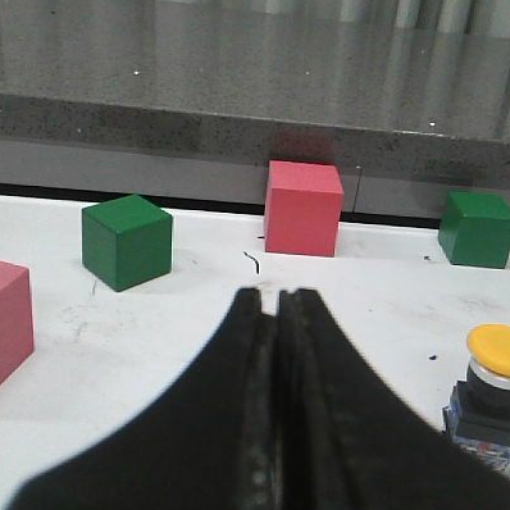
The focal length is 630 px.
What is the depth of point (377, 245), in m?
0.561
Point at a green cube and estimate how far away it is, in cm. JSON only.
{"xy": [124, 231], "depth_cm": 43.8}
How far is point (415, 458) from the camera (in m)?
0.066
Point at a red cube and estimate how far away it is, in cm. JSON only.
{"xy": [304, 192], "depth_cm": 50.4}
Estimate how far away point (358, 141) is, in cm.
56.4
